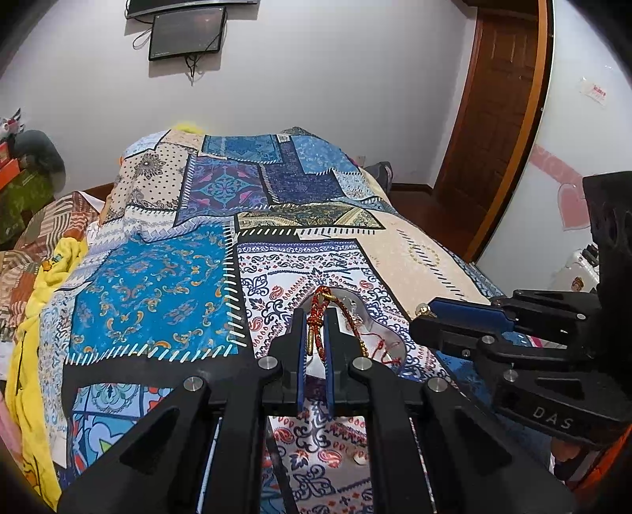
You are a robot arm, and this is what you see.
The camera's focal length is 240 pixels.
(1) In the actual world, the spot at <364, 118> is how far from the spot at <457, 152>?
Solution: about 90.6 cm
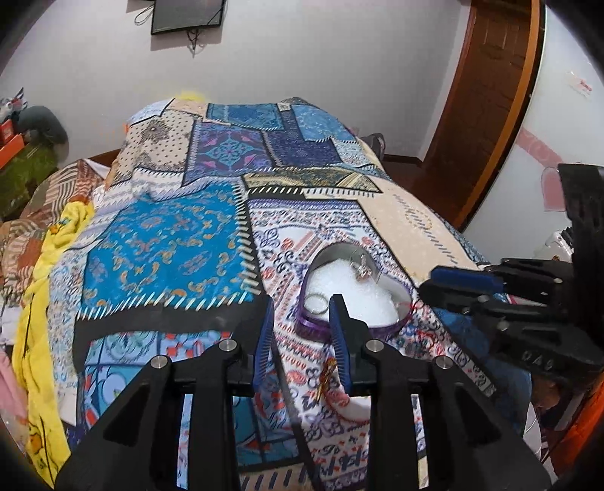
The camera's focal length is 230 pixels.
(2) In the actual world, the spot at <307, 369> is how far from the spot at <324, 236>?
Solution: about 16.1 cm
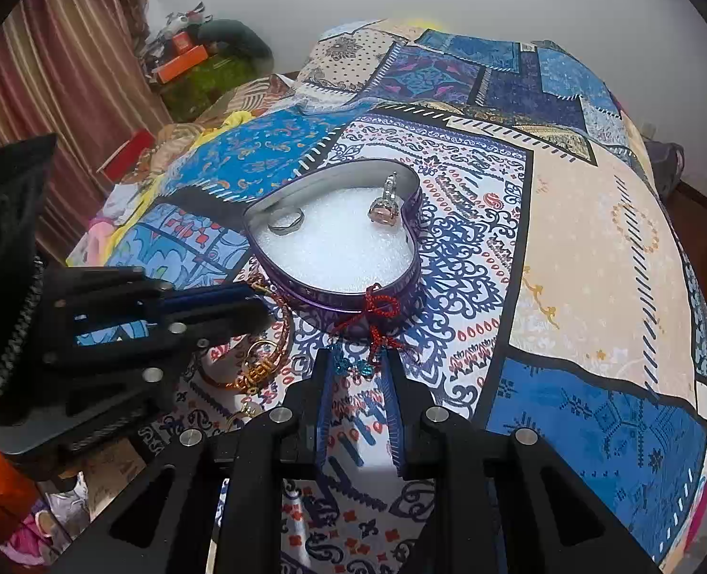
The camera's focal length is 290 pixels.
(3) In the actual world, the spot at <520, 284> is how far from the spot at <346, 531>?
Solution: about 14.5 cm
